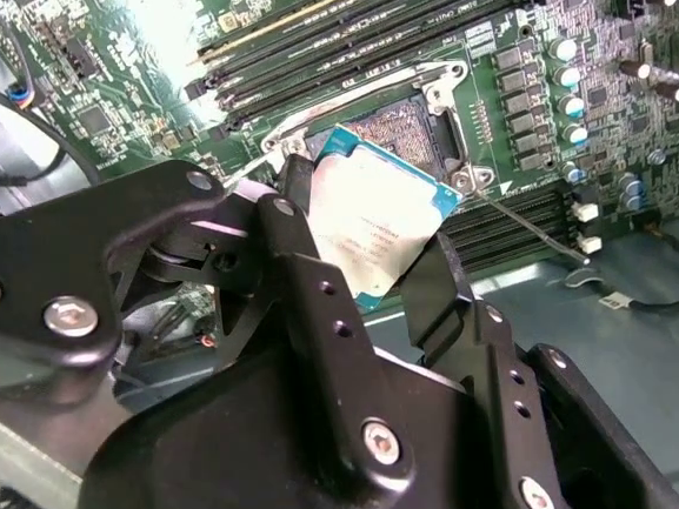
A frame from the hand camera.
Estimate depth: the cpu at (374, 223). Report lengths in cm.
Somewhere near 15.1 centimetres.
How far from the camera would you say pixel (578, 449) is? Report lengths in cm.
Estimated at 10.2 centimetres.
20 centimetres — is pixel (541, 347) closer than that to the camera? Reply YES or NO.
YES
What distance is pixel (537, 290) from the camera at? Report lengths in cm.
Estimated at 25.8 centimetres.
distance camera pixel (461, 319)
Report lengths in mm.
Depth: 127 millimetres.
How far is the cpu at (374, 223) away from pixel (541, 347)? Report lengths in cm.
Just about 6.1 centimetres.
